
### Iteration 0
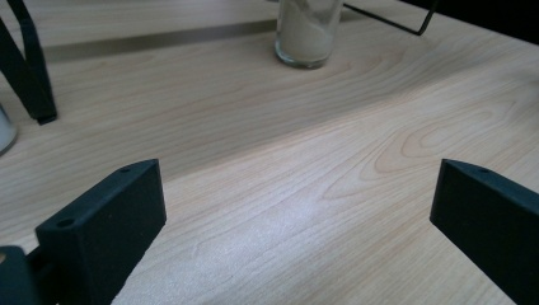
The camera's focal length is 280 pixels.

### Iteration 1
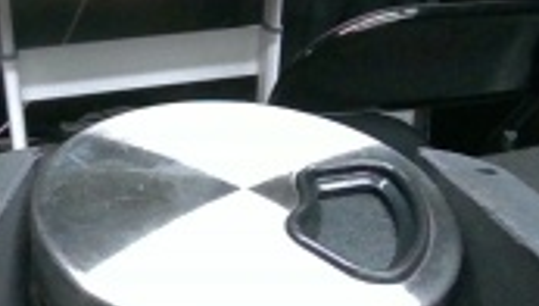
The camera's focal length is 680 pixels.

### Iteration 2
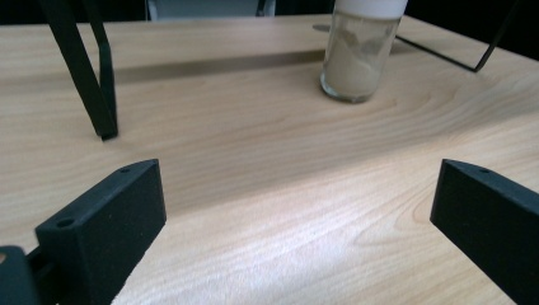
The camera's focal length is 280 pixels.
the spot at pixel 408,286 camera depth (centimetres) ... 14.0
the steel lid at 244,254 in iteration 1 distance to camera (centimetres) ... 7.5
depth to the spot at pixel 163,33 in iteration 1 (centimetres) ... 182.1
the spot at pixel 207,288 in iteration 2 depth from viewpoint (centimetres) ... 13.1
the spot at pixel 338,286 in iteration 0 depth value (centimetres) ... 15.5
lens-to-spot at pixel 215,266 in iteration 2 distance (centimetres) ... 13.9
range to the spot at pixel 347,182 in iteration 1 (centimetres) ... 8.9
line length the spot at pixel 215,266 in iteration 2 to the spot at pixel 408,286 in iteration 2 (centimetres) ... 9.9
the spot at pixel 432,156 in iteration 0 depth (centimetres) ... 25.4
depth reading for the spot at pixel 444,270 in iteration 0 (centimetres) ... 16.8
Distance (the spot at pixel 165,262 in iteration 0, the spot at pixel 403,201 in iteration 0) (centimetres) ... 16.9
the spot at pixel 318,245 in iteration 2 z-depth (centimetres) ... 15.5
